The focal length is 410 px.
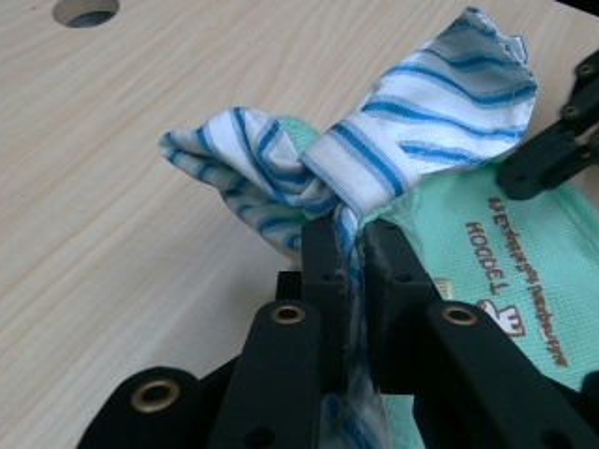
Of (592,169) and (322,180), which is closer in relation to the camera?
(322,180)

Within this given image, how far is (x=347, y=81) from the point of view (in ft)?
0.951

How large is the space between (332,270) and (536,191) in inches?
7.21

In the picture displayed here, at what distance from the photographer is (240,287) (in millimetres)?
210

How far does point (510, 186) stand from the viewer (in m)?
0.217

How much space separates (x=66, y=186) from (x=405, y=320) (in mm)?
226

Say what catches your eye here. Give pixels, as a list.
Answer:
- striped cloth [403, 148]

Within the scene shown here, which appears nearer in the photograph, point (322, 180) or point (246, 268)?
point (322, 180)

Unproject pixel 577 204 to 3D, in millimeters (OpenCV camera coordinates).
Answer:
(166, -12, 235)

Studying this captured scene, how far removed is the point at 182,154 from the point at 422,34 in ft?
0.863

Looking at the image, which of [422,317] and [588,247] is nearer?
[422,317]

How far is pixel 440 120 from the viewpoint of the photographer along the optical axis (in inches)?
4.55

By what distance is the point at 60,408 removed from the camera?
7.10 inches

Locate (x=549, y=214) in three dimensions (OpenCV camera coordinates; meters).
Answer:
(0.148, -0.006, 0.235)

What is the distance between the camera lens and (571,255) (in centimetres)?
22.3

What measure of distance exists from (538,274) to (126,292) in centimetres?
21.7

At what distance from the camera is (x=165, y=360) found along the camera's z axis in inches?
7.53

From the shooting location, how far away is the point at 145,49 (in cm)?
29.9
